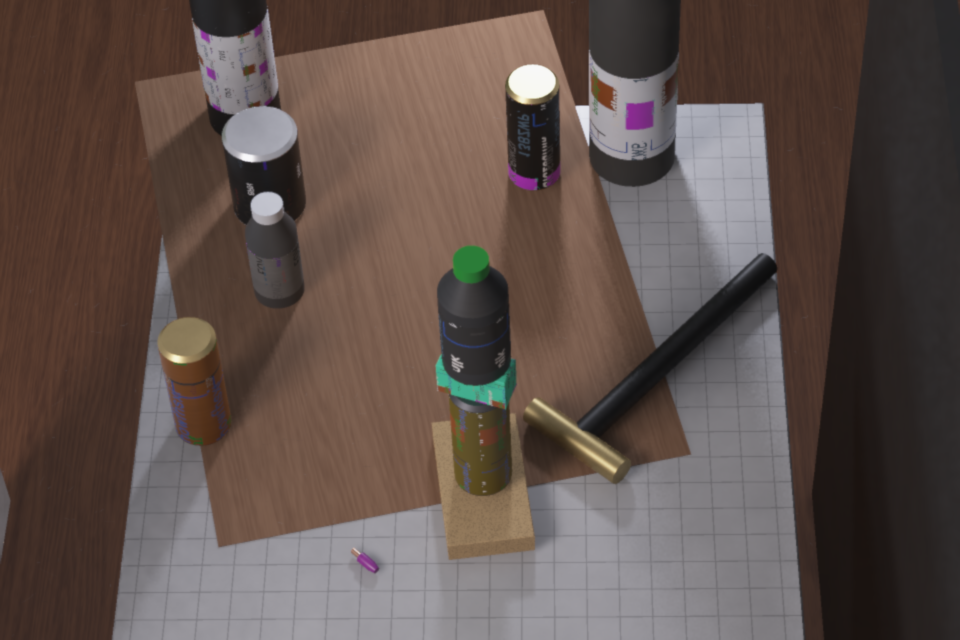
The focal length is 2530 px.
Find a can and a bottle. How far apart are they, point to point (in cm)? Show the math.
Can: pixel (194, 381), depth ≈ 229.4 cm
Bottle: pixel (474, 319), depth ≈ 209.3 cm
Offset in the image plane ≈ 26.1 cm
Depth offset = 229.4 - 209.3 = 20.1 cm
Straight-line distance = sqrt(offset in the image plane^2 + depth offset^2) = sqrt(26.1^2 + 20.1^2) = 32.9 cm
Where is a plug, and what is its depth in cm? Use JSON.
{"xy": [365, 561], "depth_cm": 227.6}
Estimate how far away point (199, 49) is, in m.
2.545
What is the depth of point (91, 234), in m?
3.512
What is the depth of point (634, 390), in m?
2.370
